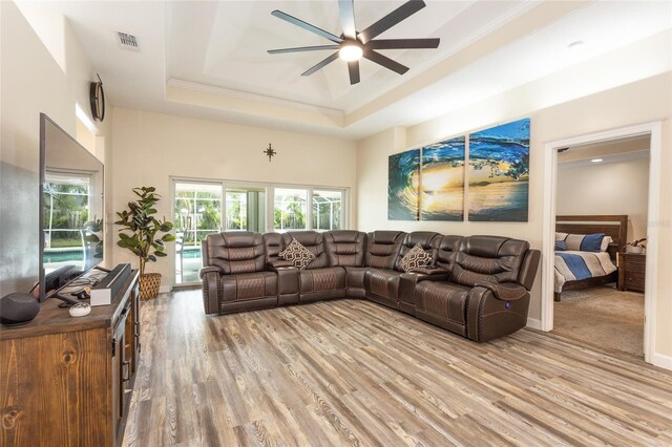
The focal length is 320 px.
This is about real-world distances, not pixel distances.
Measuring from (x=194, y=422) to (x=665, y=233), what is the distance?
3.90 metres

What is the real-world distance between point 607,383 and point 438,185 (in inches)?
124

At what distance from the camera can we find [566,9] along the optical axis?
2568 mm

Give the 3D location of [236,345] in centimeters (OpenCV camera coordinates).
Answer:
(-96, 118, 306)

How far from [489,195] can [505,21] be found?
198cm

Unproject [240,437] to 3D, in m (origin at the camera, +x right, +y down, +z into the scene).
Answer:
(-0.54, 1.22, 1.80)

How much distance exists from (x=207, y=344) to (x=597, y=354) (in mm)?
3687

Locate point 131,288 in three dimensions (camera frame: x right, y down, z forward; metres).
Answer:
(-1.43, 0.45, 2.21)

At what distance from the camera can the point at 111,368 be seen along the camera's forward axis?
56.5 inches

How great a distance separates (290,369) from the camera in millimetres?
2588

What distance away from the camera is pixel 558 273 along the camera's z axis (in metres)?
4.71

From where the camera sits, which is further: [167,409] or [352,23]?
[352,23]

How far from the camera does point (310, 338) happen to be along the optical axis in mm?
3260

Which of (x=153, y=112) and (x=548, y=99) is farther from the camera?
(x=153, y=112)

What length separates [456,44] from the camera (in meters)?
3.54

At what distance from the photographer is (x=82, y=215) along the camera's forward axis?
2.11 meters

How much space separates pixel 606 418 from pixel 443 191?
11.0 feet

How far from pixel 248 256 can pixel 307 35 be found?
3.01m

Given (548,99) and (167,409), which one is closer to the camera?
(167,409)

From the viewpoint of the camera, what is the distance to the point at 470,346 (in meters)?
3.06

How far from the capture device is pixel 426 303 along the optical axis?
363cm

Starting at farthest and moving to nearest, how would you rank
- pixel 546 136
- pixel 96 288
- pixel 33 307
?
pixel 546 136, pixel 96 288, pixel 33 307

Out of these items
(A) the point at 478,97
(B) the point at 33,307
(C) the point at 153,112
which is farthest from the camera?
(C) the point at 153,112
